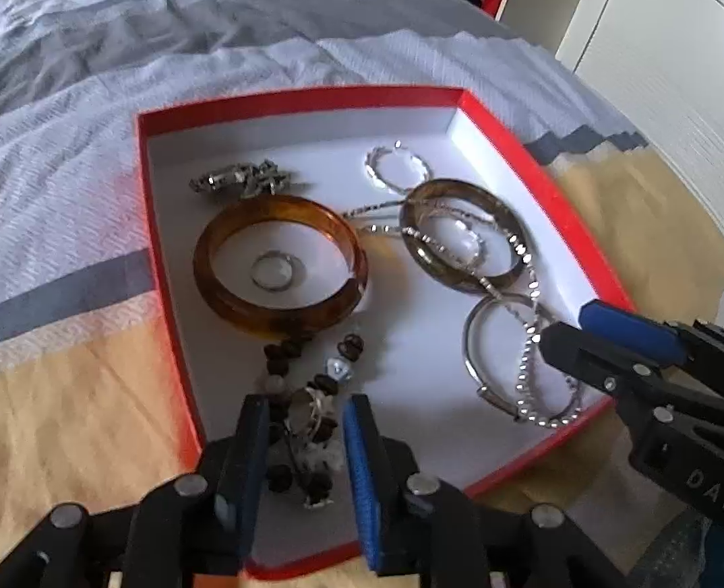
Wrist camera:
Input: Can you measure the surface at x=420, y=364 to the red box located at x=515, y=162? A rough figure will do.
Output: About 5 in
Input: Distance of the surface at x=132, y=258 from the lens? A rough figure will do.
Output: About 6 in
